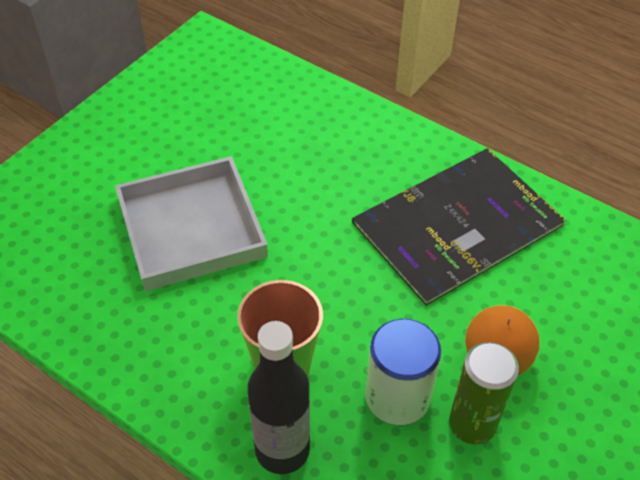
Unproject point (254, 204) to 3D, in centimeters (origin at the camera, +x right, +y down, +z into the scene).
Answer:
(-8.8, -4.8, 114.5)

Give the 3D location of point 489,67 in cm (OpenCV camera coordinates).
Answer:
(54.1, -55.0, 272.5)

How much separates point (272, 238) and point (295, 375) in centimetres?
34.5

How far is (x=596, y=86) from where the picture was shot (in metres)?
2.67

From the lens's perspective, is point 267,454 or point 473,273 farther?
point 473,273

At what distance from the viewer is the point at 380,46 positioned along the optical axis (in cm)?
278.5

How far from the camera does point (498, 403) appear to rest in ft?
2.81

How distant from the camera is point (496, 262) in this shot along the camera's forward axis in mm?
1084

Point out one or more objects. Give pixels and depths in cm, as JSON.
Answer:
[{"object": "cup", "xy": [285, 309], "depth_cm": 96.3}, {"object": "tray", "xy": [190, 223], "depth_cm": 112.0}]

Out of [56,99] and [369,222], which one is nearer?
[369,222]

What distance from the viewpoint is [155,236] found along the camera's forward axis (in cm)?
110.6

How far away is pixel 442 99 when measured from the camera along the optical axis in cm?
263.1

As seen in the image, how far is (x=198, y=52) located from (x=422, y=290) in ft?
1.83

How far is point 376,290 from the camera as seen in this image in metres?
1.06

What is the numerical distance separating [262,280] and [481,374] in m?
0.34

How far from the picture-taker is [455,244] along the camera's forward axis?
1092mm

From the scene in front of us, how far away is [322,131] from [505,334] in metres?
0.44

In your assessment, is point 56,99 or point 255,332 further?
point 56,99
